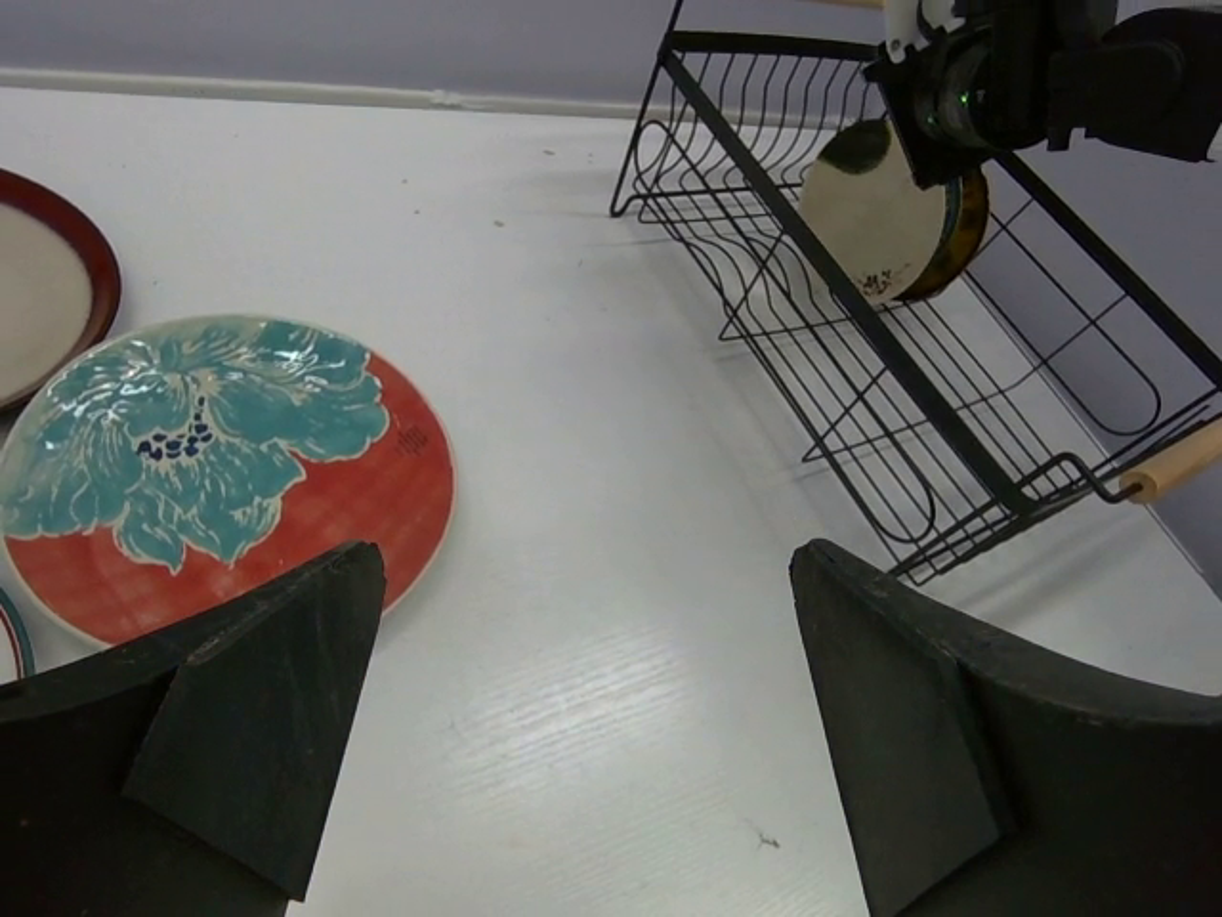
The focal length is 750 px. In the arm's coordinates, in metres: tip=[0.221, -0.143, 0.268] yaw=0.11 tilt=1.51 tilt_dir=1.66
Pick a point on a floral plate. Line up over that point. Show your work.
Floral plate: at (201, 453)
Where the gripper would land: (424, 809)
Error right in the picture ≈ -0.145 m
Error up in the picture ≈ 0.164 m
Picture right, in the arm's axes = (cos(yaw), sin(yaw)) = (cos(0.11), sin(0.11)) = (0.994, 0.110)
Picture up, in the arm's axes = (-sin(yaw), cos(yaw)) = (-0.110, 0.994)
Move = error right × picture right + error up × picture up = -0.145 × (0.994, 0.110) + 0.164 × (-0.110, 0.994) = (-0.162, 0.147) m
Goal = tip + move = (0.221, -0.143) + (-0.162, 0.147) = (0.059, 0.004) m
Distance to move = √((-0.162)² + 0.147²) = 0.219 m
Lined up to begin with (within 0.02 m)? 0.219 ≥ 0.02, so no
